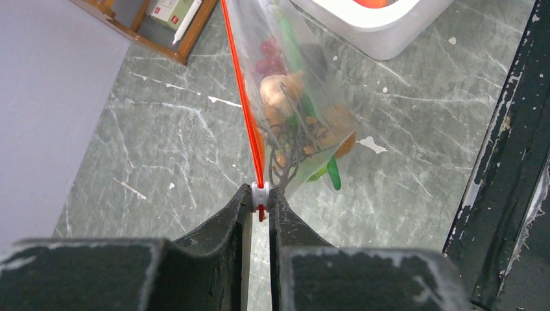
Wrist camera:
Operator: Depth-wise, which is further back, point (x=140, y=161) or point (x=449, y=133)?
Robot: point (x=140, y=161)
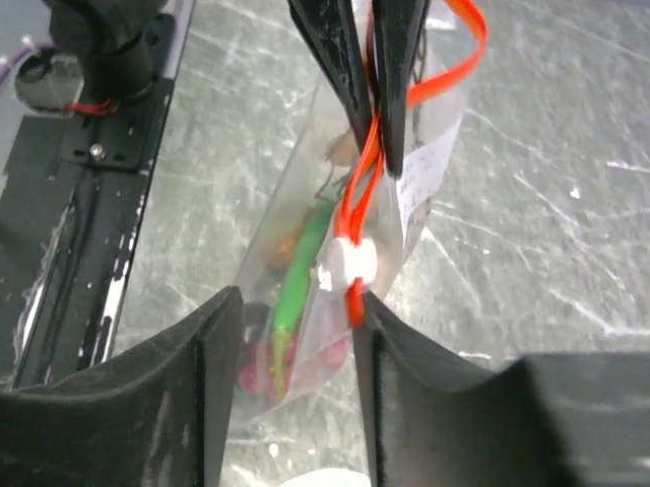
Operator: Depth-wise, which is further back, point (x=148, y=365) or point (x=630, y=215)?
Robot: point (x=630, y=215)
